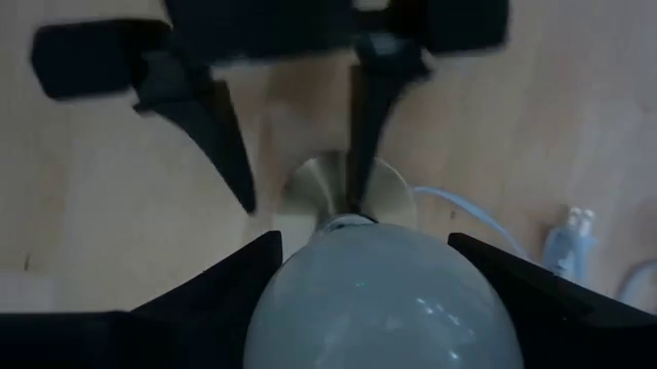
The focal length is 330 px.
The lightbulb at (382, 297) vs the point at (230, 186), which is nearer the lens?

The lightbulb at (382, 297).

Please tell me the depth of the point at (598, 96) as seen from the camera.

22.7cm.

depth from camera for the point at (6, 89)

22.5cm.

If you measured straight from the point at (302, 198) to the point at (6, 89) with a ruler, what would you get?

21.4cm.

